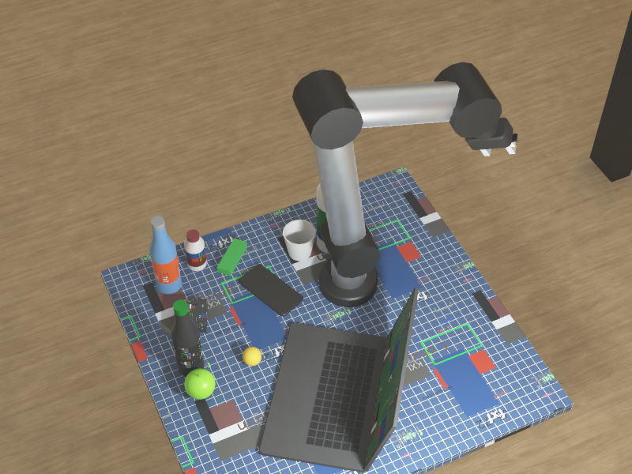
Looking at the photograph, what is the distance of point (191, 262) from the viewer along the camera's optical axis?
8.158 ft

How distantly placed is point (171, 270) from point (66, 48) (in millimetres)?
2208

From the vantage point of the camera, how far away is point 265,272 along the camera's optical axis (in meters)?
2.494

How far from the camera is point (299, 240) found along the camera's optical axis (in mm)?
2552

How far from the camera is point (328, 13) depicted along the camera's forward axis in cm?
445.5

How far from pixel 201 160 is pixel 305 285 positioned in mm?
1528

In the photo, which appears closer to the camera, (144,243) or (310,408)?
(310,408)

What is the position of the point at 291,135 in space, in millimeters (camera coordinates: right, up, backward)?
(-92, 389, -3983)

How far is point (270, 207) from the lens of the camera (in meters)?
3.748

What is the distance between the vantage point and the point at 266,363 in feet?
7.677

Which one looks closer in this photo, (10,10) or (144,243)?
(144,243)

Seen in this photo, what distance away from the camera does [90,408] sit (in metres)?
3.217

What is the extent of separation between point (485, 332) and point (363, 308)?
0.286 metres

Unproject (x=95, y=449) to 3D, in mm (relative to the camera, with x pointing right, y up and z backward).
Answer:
(-662, -638, -3128)

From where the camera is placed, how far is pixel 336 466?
216.6 cm

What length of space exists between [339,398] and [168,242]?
0.520 m
